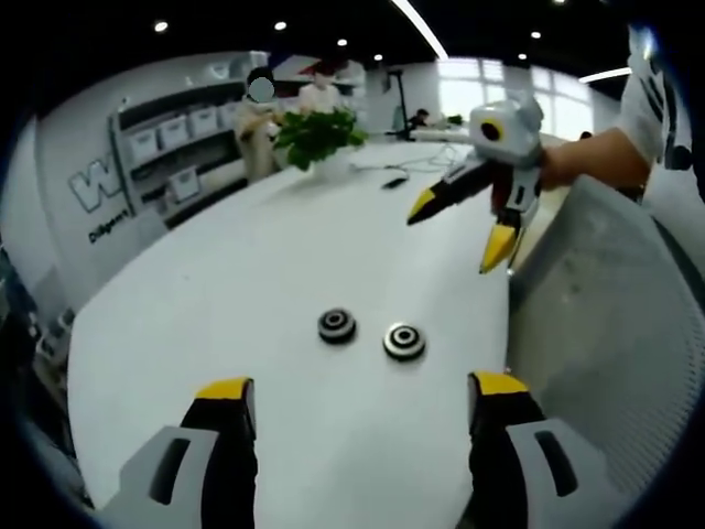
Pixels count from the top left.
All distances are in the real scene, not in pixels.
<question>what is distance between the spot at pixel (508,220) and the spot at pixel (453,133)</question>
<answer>About 142.6 inches.</answer>
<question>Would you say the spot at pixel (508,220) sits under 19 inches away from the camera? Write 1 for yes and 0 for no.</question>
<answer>1</answer>
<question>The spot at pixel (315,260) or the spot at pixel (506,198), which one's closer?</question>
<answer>The spot at pixel (506,198) is closer.</answer>
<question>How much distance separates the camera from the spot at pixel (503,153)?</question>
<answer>It's about 7.4 inches away.</answer>
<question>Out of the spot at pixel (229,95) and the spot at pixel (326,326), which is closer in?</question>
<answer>It looks like the spot at pixel (326,326) is nearer.</answer>
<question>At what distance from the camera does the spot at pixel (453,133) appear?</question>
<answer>The depth is 114.5 inches.</answer>
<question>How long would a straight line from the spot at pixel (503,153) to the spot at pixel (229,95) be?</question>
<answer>Just about 119.2 inches.</answer>
